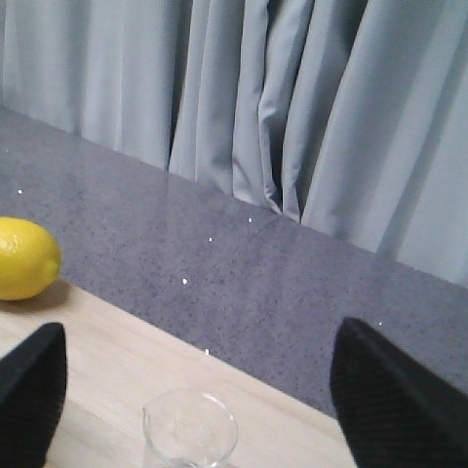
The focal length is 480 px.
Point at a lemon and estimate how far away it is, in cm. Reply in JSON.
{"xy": [22, 262], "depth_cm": 36.6}
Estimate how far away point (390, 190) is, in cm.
60.6
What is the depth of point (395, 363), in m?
0.091
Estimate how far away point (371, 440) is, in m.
0.096
